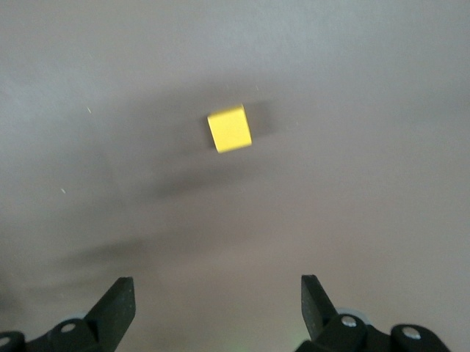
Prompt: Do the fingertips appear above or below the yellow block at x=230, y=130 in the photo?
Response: Below

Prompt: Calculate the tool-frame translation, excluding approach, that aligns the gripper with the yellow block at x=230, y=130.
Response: Right 4 mm and up 97 mm

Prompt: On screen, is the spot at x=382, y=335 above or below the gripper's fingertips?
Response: Below

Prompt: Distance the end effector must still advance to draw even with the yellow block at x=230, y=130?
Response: Roughly 238 mm

